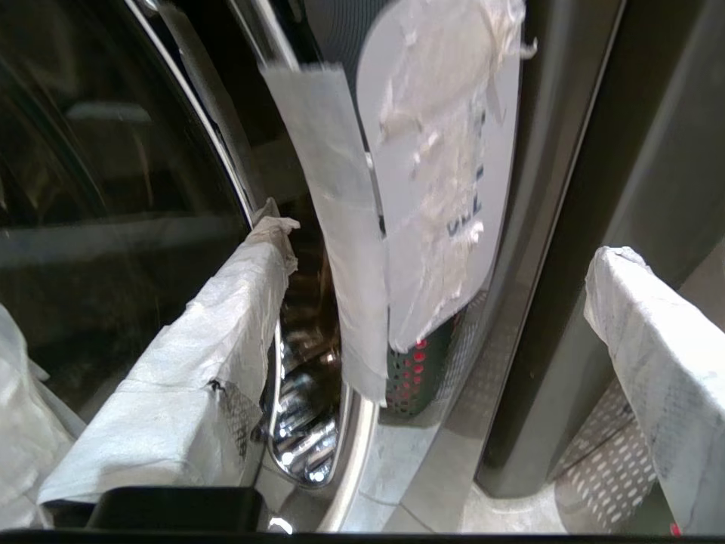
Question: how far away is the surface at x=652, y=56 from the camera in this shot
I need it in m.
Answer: 0.18 m

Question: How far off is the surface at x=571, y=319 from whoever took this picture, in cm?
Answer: 30 cm

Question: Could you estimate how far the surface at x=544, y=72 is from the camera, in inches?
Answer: 7 in

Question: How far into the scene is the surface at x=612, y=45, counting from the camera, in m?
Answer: 0.18 m

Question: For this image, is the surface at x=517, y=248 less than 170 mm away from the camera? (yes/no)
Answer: no

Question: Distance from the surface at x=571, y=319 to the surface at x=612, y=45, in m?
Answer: 0.17 m

